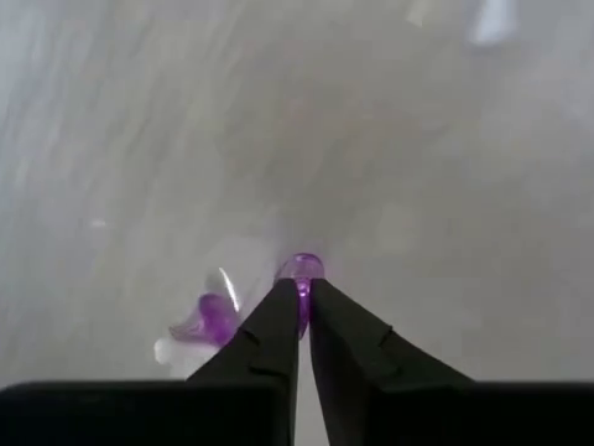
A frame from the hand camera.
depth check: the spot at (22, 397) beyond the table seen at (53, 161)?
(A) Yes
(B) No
(B) No
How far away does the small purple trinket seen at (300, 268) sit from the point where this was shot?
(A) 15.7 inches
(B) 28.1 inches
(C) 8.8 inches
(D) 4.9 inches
(D) 4.9 inches
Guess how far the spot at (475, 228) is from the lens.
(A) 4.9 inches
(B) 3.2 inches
(A) 4.9 inches
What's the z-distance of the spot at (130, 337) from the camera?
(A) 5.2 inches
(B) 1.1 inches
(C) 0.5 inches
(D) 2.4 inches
(A) 5.2 inches
